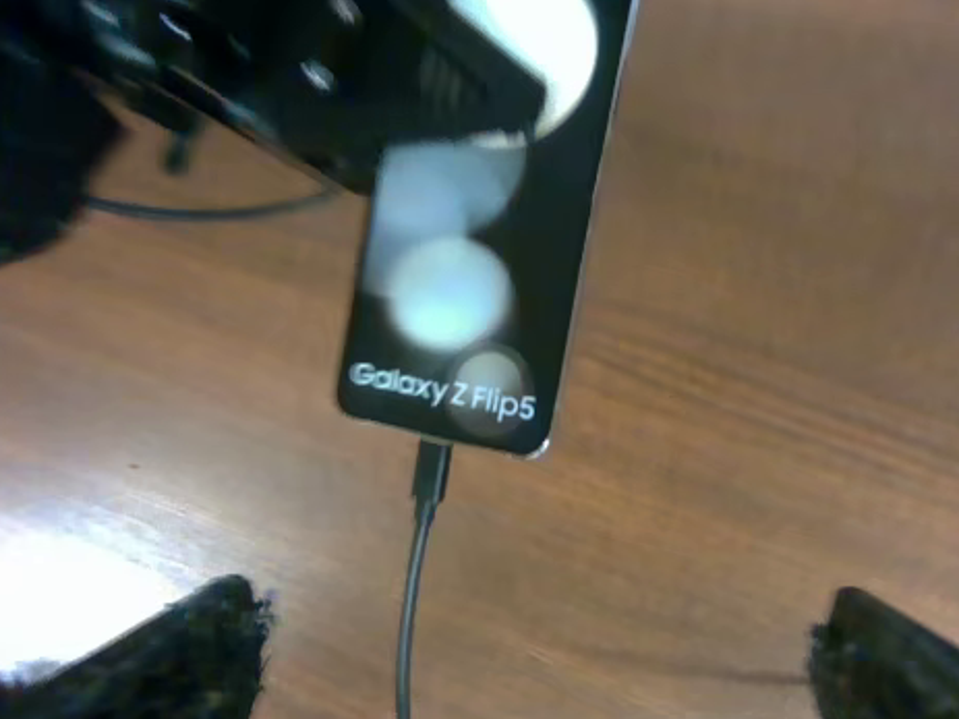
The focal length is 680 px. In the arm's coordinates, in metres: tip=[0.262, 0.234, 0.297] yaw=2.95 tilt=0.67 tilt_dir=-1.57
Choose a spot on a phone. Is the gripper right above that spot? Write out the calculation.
Phone: at (467, 280)
Spot straight below the gripper: (631, 546)
Offset right in the picture ≈ -0.037 m
Offset up in the picture ≈ 0.082 m
Picture right, in the arm's axes = (cos(yaw), sin(yaw)) = (cos(2.95), sin(2.95)) = (-0.982, 0.190)
Picture up, in the arm's axes = (-sin(yaw), cos(yaw)) = (-0.190, -0.982)
Move = offset right × picture right + offset up × picture up = -0.037 × (-0.982, 0.190) + 0.082 × (-0.190, -0.982) = (0.021, -0.088) m
Target = tip + move = (0.262, 0.234) + (0.021, -0.088) = (0.283, 0.146) m
Length of the move = √(0.021² + (-0.088)²) = 0.090 m
Lined up (within 0.02 m)? 0.090 ≥ 0.02, so no
